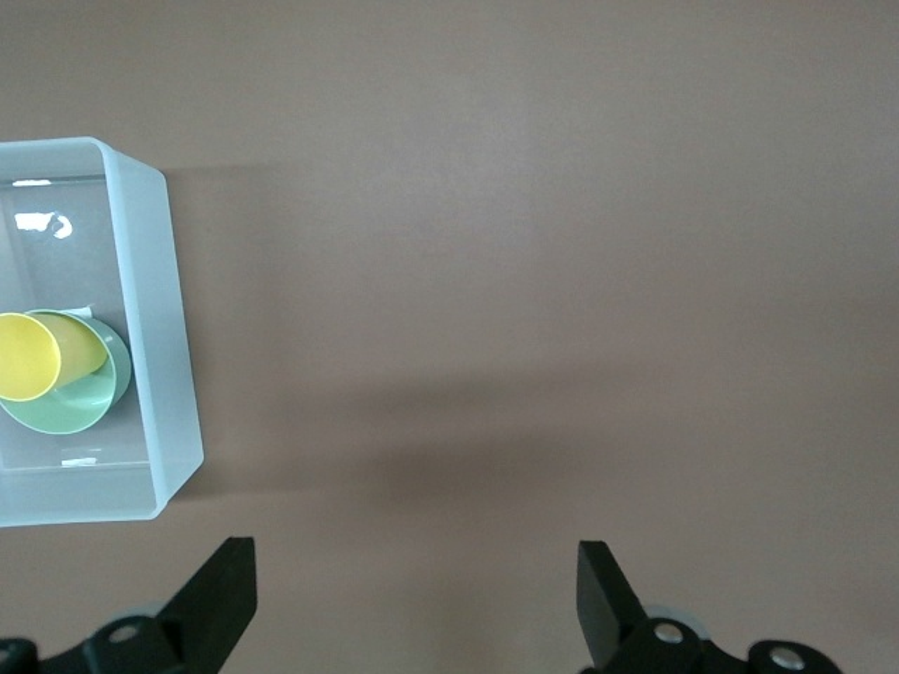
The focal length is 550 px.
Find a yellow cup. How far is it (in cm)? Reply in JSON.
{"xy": [48, 350], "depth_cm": 49.0}
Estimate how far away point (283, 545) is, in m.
0.592
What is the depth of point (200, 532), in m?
0.591
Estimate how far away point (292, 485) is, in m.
0.578
